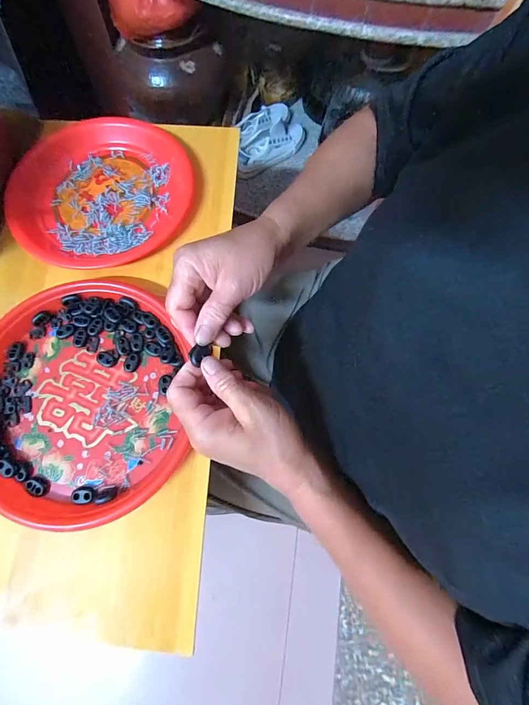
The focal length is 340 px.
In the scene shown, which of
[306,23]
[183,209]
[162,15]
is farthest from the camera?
[162,15]

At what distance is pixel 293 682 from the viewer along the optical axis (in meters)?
0.76

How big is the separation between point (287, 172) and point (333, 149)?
741mm

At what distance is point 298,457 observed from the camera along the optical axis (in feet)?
0.80

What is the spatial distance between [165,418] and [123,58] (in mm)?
865

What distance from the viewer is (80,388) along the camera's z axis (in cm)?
34.4

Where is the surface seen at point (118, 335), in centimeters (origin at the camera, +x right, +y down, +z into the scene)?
(-16.3, -2.1, 35.8)

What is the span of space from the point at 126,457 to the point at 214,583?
683 millimetres

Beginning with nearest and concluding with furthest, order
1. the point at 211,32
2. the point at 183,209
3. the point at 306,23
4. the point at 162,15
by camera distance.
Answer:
the point at 183,209
the point at 306,23
the point at 162,15
the point at 211,32

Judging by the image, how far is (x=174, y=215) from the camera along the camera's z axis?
0.41 metres

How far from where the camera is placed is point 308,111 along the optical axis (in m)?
1.07

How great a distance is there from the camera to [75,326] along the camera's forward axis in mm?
356

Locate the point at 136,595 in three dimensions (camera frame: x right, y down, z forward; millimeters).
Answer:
(-118, 214, 314)

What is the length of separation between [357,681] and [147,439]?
0.72 meters

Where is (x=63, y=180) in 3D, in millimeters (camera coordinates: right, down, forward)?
(-272, -233, 408)

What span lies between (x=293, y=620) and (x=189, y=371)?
821 millimetres

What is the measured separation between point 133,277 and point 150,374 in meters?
0.12

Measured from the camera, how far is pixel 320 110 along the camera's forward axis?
3.507 feet

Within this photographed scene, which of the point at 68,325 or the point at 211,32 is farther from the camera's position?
the point at 211,32

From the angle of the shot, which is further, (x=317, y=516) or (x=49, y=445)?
(x=49, y=445)

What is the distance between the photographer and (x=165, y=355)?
1.150ft

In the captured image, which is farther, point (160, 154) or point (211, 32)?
point (211, 32)

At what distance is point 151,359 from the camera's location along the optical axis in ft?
1.18
